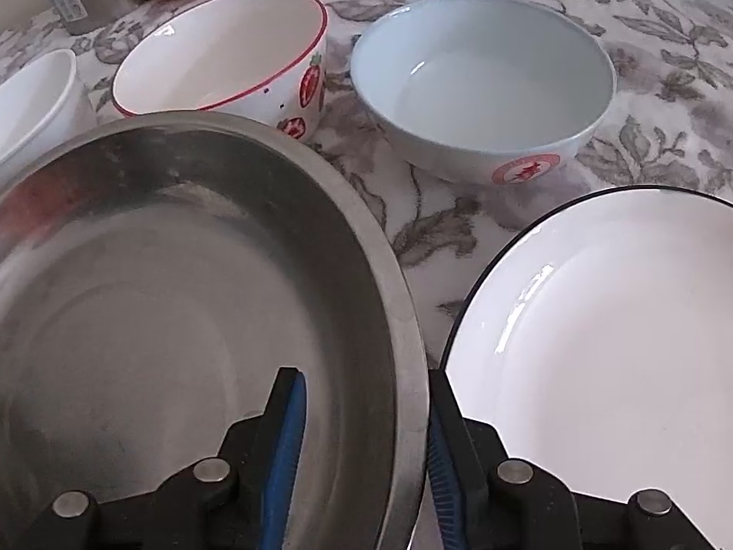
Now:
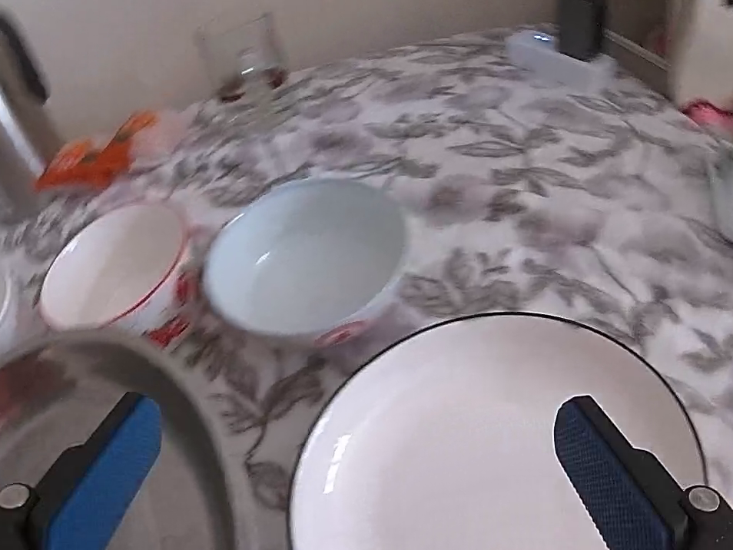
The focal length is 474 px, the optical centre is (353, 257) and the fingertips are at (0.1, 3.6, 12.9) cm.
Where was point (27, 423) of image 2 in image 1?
[74, 236]
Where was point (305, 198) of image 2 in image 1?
[475, 11]
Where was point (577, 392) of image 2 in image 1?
out of view
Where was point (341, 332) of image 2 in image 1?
[528, 165]
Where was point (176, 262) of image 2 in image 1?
[308, 50]
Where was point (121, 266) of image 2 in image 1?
[228, 55]
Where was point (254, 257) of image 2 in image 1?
[409, 65]
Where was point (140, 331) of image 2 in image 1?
[254, 121]
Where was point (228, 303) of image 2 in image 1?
[378, 105]
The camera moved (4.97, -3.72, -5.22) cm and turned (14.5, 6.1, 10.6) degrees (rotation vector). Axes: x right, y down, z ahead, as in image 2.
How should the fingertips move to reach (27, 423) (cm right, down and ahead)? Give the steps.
Match in image 1: (74, 236)
Lens distortion: too large to triangulate
Depth by eye ≈ 22.3 cm
Right of the camera ≈ -19.7 cm
Down from the camera ≈ 10.0 cm
From the fingertips = (right, down, depth) − fingertips = (-19.7, 10.0, 22.3) − (0.1, 3.6, 12.9) = (-19.8, 6.4, 9.4) cm
Between the fingers? no
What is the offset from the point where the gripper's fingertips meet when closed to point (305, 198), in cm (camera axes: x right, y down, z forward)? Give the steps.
Match in image 1: (475, 11)
Lens distortion: too large to triangulate
Depth by eye ≈ 29.4 cm
Right of the camera = (x − centre x) × depth / focal length = (305 − 353) × 29.4 / 474 = -3.0 cm
Down from the camera = (y − centre y) × depth / focal length = (198 − 257) × 29.4 / 474 = -3.7 cm
From the fingertips = (right, down, depth) − fingertips = (-3.0, -3.7, 29.4) − (0.1, 3.6, 12.9) = (-3.1, -7.3, 16.5) cm
Between the fingers? no
